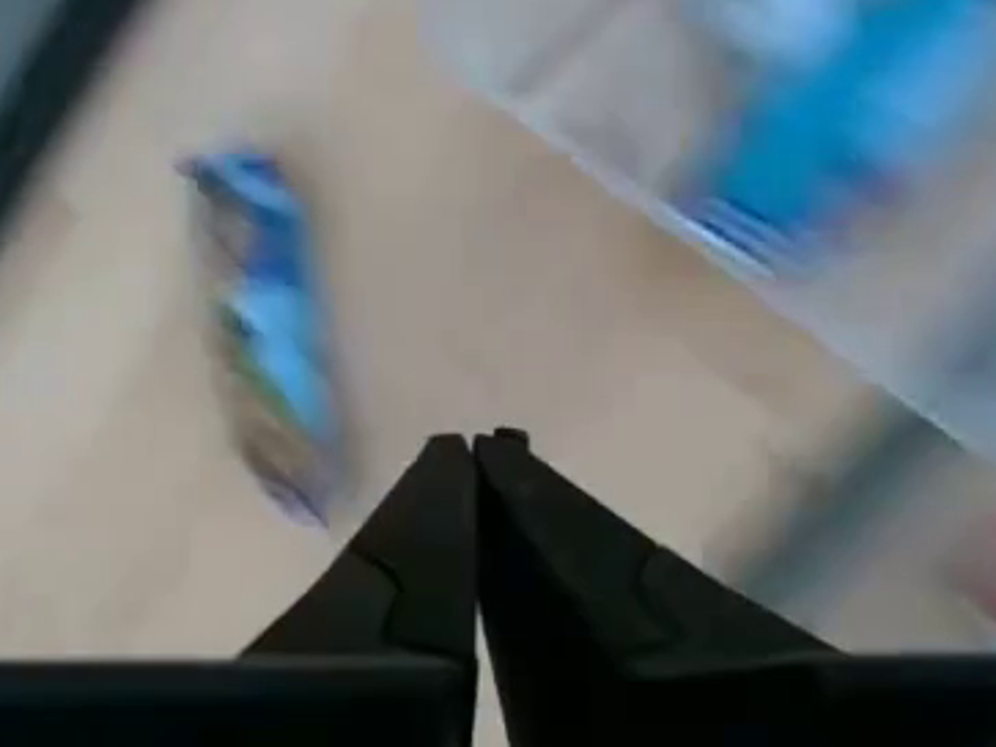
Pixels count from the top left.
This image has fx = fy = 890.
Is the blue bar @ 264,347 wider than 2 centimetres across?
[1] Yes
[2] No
[1] Yes
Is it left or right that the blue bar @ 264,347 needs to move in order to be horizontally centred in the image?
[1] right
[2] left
[1] right
